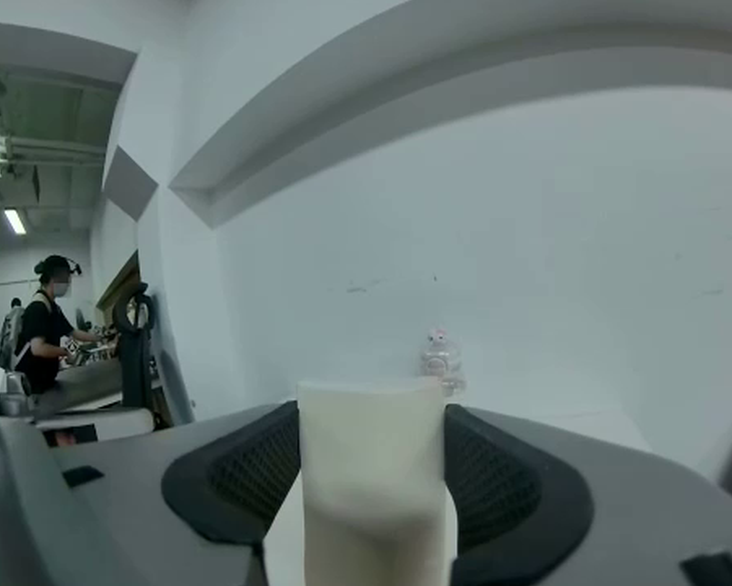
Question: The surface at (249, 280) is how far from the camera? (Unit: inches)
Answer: I'd estimate 27.4 inches.

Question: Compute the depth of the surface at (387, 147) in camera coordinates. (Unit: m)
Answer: 0.431 metres.

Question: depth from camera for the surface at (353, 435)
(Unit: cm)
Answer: About 8.0 centimetres.

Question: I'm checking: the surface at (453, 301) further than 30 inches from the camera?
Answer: no

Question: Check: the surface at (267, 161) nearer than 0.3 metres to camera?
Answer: no

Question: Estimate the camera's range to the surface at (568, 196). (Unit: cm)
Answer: Estimated at 29.7 centimetres.

